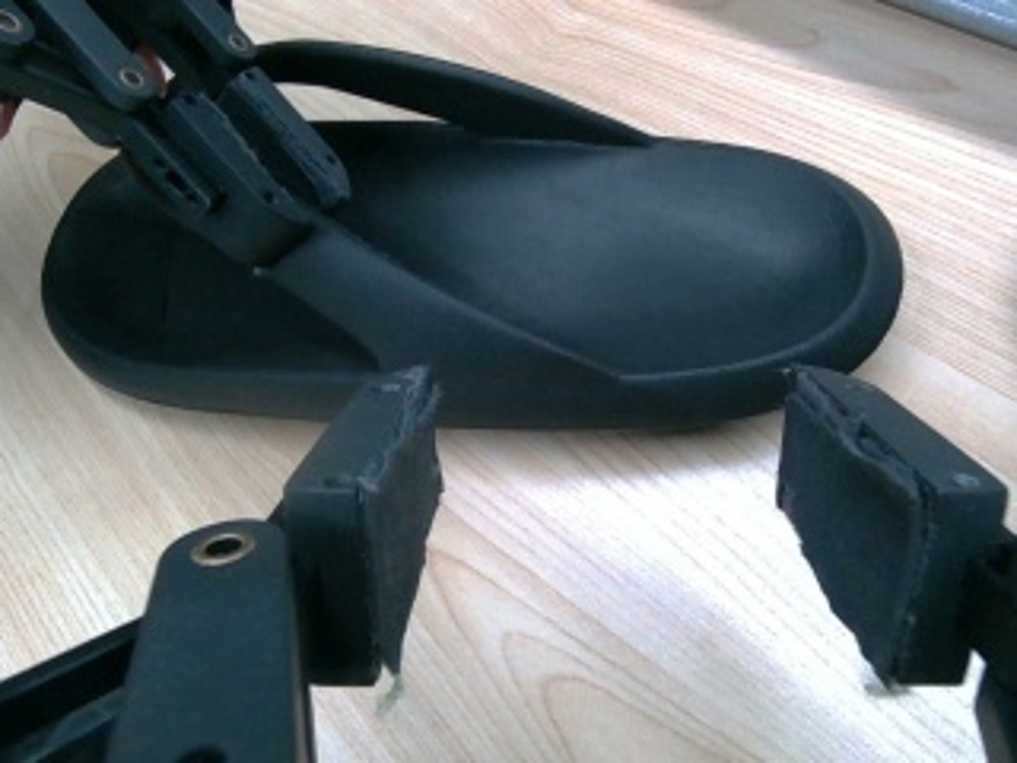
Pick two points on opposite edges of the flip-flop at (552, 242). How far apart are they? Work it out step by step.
True size: about 26.8 cm
Opposite edges: (64, 217), (899, 260)
Apparent size = sqrt((899 - 64)^2 + (260 - 217)^2) = 836 px
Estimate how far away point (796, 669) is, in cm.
15.7
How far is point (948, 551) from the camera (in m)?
0.070
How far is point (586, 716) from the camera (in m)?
0.161
